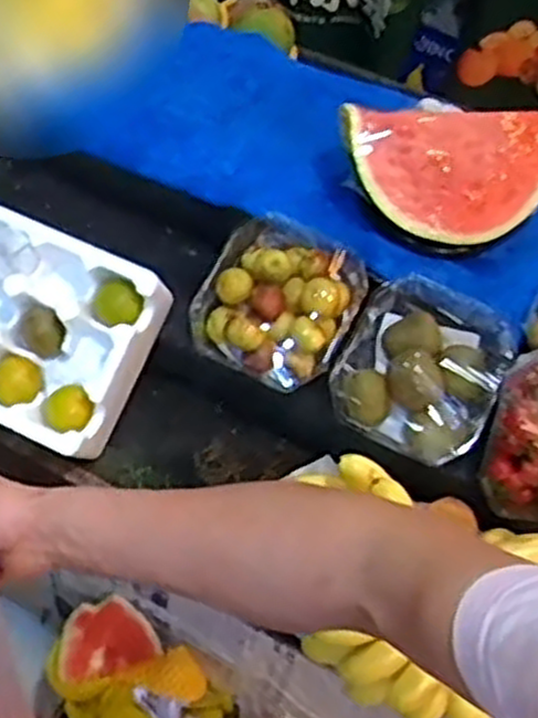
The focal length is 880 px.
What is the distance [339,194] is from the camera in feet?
2.947

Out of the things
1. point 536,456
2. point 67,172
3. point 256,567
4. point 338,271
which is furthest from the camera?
point 67,172

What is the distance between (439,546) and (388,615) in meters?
0.050

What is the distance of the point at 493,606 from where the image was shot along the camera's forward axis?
43.4cm

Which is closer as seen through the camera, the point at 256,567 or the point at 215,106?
the point at 256,567

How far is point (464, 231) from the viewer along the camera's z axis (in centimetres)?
86.1

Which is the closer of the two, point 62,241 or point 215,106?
point 62,241

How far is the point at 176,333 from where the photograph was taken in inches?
34.96

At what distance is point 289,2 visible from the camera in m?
2.271

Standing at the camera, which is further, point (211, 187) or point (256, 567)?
point (211, 187)

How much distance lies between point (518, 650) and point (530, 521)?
0.408 metres

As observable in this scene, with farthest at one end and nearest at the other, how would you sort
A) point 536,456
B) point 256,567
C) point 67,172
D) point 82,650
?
point 82,650
point 67,172
point 536,456
point 256,567

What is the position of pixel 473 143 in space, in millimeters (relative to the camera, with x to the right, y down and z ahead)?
(190, -202, 820)

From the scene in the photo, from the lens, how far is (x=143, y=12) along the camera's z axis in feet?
3.193

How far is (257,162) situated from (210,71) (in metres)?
0.165

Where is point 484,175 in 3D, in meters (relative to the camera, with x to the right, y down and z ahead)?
(0.206, -0.177, 0.845)

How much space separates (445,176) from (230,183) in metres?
0.219

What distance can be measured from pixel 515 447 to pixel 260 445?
0.854 feet

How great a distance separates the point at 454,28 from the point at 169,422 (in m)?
1.789

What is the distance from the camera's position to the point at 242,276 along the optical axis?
0.855 m

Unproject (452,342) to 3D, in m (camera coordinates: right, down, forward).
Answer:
(0.175, -0.017, 0.859)

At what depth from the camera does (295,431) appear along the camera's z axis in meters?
0.894

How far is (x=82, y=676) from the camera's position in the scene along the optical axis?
1361 mm
